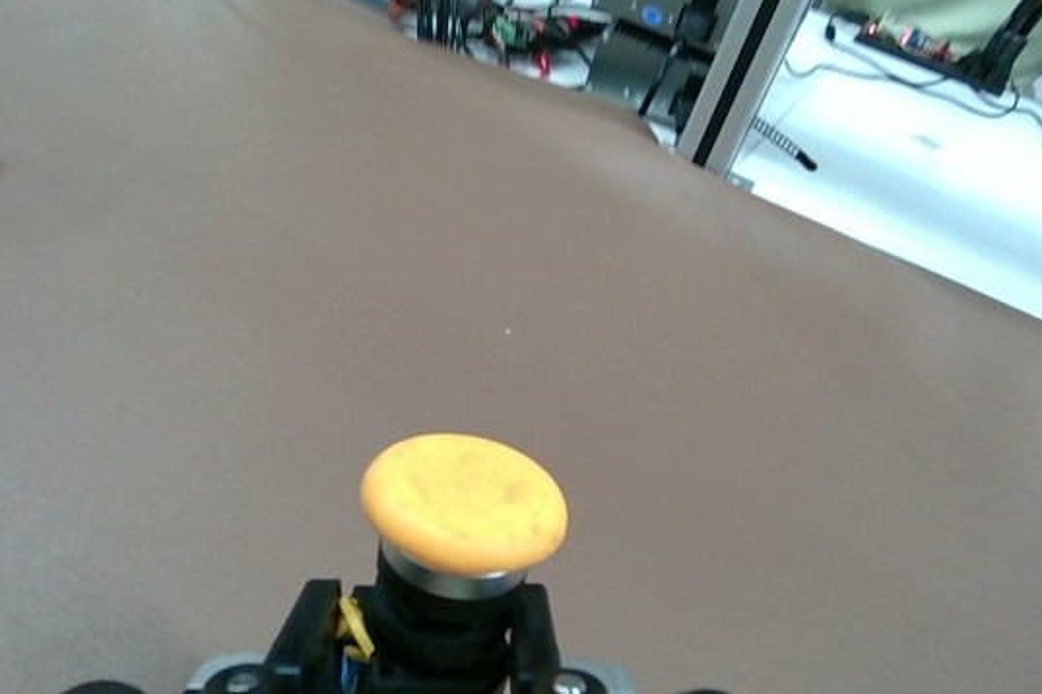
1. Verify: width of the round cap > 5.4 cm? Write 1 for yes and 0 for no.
0
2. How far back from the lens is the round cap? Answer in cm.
~13.4 cm.
